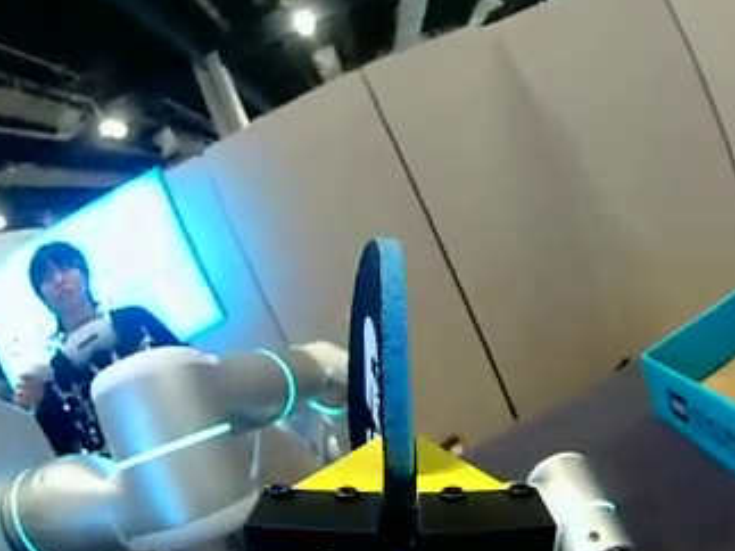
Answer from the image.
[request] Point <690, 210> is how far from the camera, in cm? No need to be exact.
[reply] 178
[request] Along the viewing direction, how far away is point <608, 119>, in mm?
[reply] 1797
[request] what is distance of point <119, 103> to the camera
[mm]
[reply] 4825
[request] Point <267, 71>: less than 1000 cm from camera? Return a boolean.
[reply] True
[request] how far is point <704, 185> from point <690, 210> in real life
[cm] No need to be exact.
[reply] 13
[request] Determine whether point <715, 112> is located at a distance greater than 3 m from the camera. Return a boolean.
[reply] False
